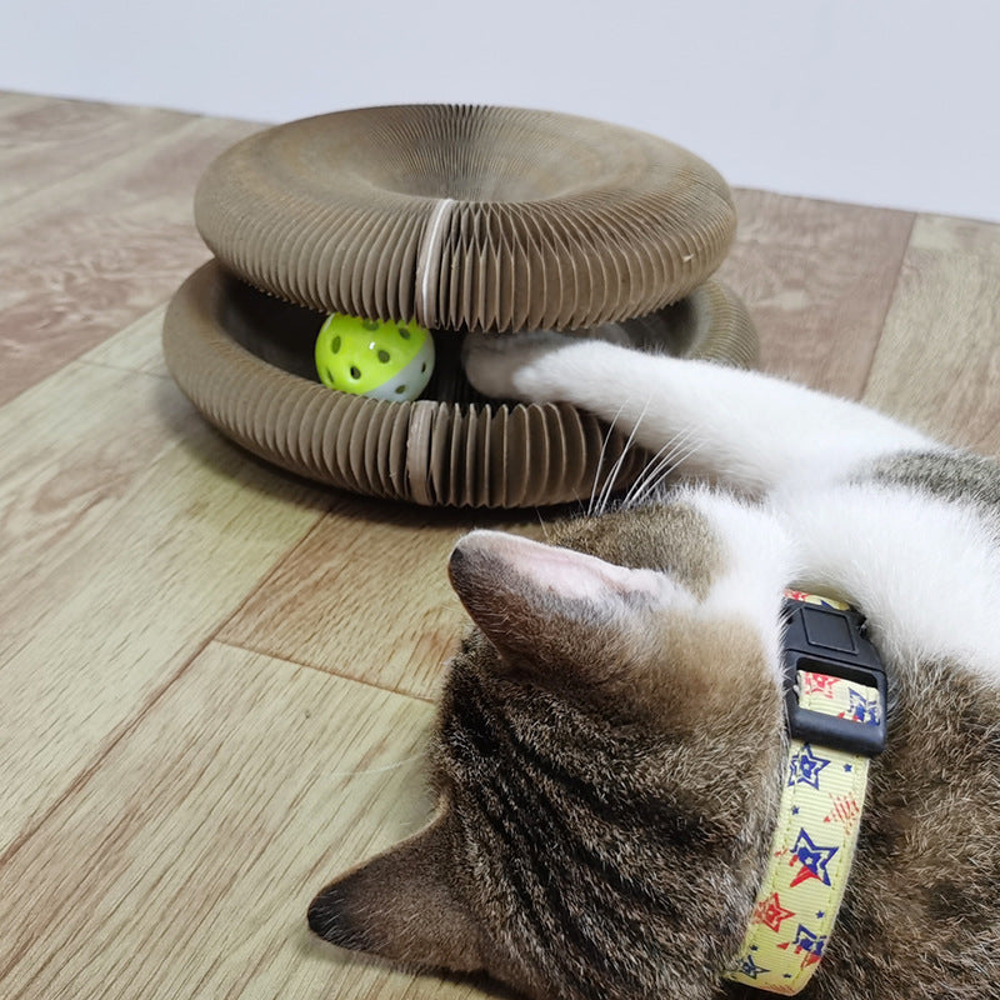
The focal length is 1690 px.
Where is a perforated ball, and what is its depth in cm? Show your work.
Location: (374, 356)
Endpoints: (316, 348), (433, 366)
Span in pixels = √((433 - 316)² + (366 - 348)²) = 118 px
Real span ≈ 4.6 cm
Distance = focal length · real span / span in pixels = 1690 · 4.6 / 118 = 65.9 cm
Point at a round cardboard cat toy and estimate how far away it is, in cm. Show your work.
Location: (454, 280)
Endpoints: (164, 330), (724, 255)
Span in pixels = √((724 - 164)² + (330 - 255)²) = 565 px
Real span ≈ 21.7 cm
Distance = focal length · real span / span in pixels = 1690 · 21.7 / 565 = 64.9 cm
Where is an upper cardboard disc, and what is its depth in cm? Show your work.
Location: (465, 218)
Endpoints: (195, 206), (731, 225)
Span in pixels = √((731 - 195)² + (225 - 206)²) = 536 px
Real span ≈ 20.6 cm
Distance = focal length · real span / span in pixels = 1690 · 20.6 / 536 = 65.0 cm
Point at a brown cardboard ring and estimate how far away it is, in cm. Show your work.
Location: (419, 426)
Endpoints: (174, 376), (754, 361)
Span in pixels = √((754 - 174)² + (376 - 361)²) = 580 px
Real span ≈ 22.1 cm
Distance = focal length · real span / span in pixels = 1690 · 22.1 / 580 = 64.4 cm
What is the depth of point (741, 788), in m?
0.462
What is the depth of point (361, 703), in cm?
57.9
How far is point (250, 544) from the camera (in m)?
0.654
